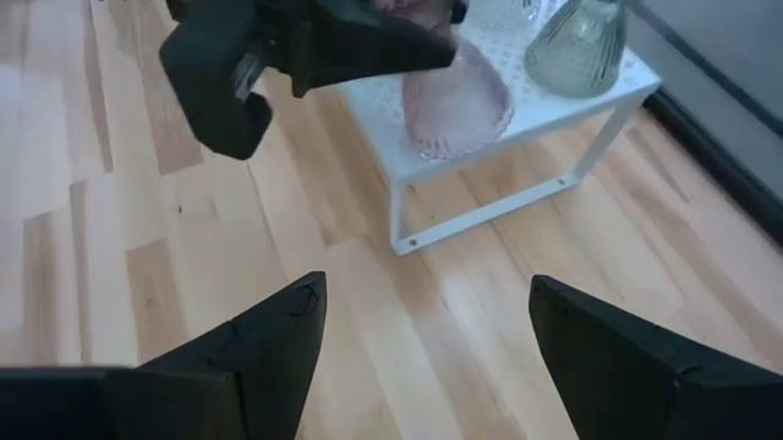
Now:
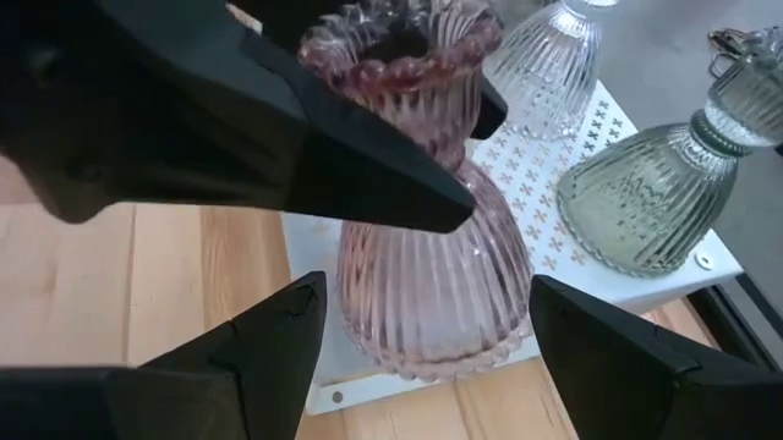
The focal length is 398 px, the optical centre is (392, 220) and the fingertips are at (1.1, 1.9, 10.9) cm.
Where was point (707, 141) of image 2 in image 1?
out of view
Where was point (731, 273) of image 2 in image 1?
[653, 83]
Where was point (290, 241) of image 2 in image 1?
[367, 123]
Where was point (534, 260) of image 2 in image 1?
[513, 102]
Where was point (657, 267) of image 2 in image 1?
[596, 88]
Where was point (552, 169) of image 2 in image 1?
[520, 47]
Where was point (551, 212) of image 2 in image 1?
[521, 73]
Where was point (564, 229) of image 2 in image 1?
[531, 81]
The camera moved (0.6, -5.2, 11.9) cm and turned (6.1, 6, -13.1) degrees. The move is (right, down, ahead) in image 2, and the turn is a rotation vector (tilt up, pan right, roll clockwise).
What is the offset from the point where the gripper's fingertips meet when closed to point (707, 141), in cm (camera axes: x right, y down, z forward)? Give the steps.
Match in image 1: out of view, so can't triangulate
Depth by eye: about 15.1 cm
Right of the camera: about 12.1 cm
Down from the camera: about -3.1 cm
From the fingertips = (right, down, depth) - fingertips = (12.1, -3.1, 15.1) - (1.1, 1.9, 10.9) = (11.0, -5.0, 4.2) cm
Between the fingers? no
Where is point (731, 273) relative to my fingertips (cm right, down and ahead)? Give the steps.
Match in image 1: (653, 83)
Lens distortion: small
With the camera's turn undone = (653, 83) rotated by (-6.1, -6, 13.1) degrees = (610, 188)
Shift in x = 610 - 731 = -121 px
Pixels from centre = 610 - 392 = 218 px
Depth = (focal length * move right - pixels from centre * move ahead) / shift = (398 * 0.6 - 218 * 11.9) / (-121) = (238.8 - 2594.2) / (-121) = -2355.4 / (-121) = 19.5 cm
Right of the camera: about 16.8 cm
Down from the camera: about 2.6 cm
From the fingertips = (right, down, depth) - fingertips = (16.8, 2.6, 19.5) - (1.1, 1.9, 10.9) = (15.7, 0.7, 8.6) cm
Between the fingers? no
